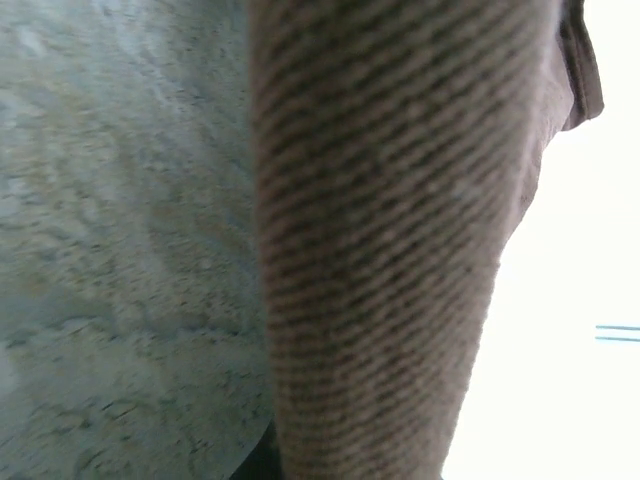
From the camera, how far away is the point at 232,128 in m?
0.088

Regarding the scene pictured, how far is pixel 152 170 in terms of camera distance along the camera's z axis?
0.238 feet

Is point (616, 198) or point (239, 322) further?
point (616, 198)

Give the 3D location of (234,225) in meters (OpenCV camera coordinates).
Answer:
(-0.020, -0.003, 0.086)

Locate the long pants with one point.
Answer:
(389, 250)

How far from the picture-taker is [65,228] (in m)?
0.061

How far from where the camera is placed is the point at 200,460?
0.249 ft

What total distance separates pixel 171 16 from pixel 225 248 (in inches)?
1.88

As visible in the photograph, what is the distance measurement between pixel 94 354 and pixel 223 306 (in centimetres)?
2.6

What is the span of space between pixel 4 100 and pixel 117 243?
26 mm

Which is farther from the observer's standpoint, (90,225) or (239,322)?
(239,322)

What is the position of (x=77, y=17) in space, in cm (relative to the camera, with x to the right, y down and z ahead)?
(-4.1, -3.7, 6.4)

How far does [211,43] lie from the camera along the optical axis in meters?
0.085

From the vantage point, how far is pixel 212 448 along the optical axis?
78 mm

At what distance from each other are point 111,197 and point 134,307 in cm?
1.9

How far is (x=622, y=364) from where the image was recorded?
64.9cm

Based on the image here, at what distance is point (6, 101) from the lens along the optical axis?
5.6 cm

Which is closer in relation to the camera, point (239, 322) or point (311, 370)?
point (311, 370)
